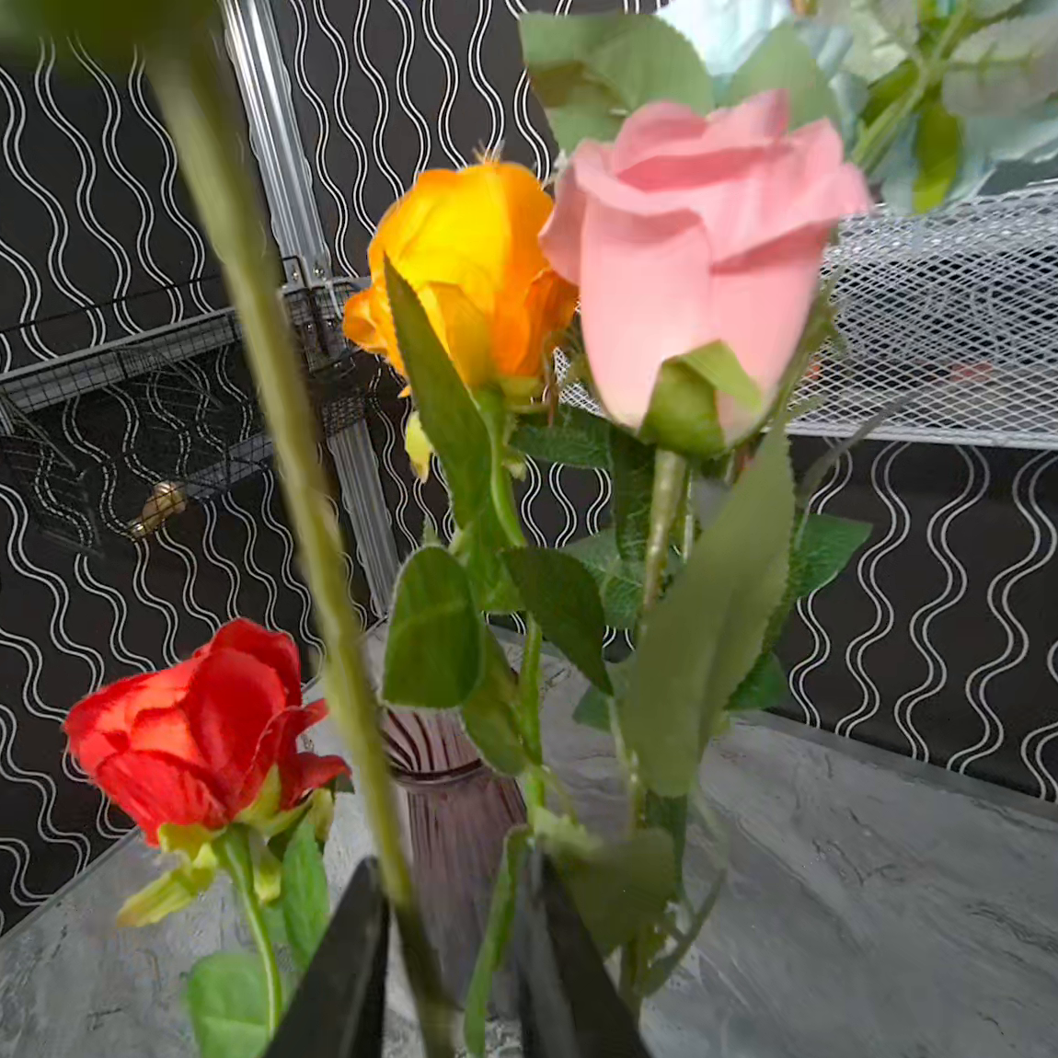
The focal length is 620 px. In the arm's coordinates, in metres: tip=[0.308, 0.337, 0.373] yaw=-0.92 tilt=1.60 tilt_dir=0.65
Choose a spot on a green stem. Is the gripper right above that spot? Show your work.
Green stem: at (193, 128)
Going straight down, the gripper lands: below the picture
Gap right in the picture ≈ -0.005 m
Gap up in the picture ≈ -0.007 m (measured in the arm's xy plane; from this camera angle, the point appears above the landing spot)
Picture right, in the arm's axes = (cos(yaw), sin(yaw)) = (cos(-0.92), sin(-0.92)) = (0.606, -0.796)
Picture up, in the arm's axes = (-sin(yaw), cos(yaw)) = (0.796, 0.606)
Move = gap right × picture right + gap up × picture up = -0.005 × (0.606, -0.796) + (-0.007) × (0.796, 0.606) = (-0.009, 0.000) m
Target = tip + move = (0.308, 0.337) + (-0.009, 0.000) = (0.299, 0.337) m
Distance to move = √((-0.009)² + 0.000²) = 0.009 m
Lined up (within 0.02 m)? 0.009 < 0.02, so yes
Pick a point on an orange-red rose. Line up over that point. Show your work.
Orange-red rose: at (181, 738)
Going straight down, the gripper lands: below the picture
Gap right in the picture ≈ -0.076 m
Gap up in the picture ≈ 0.059 m
Picture right, in the arm's axes = (cos(yaw), sin(yaw)) = (cos(-0.92), sin(-0.92)) = (0.606, -0.796)
Picture up, in the arm's axes = (-sin(yaw), cos(yaw)) = (0.796, 0.606)
Move = gap right × picture right + gap up × picture up = -0.076 × (0.606, -0.796) + 0.059 × (0.796, 0.606) = (0.001, 0.096) m
Target = tip + move = (0.308, 0.337) + (0.001, 0.096) = (0.309, 0.433) m
Distance to move = √(0.001² + 0.096²) = 0.096 m
Lined up before the move (within 0.02 m)? 0.096 ≥ 0.02, so no
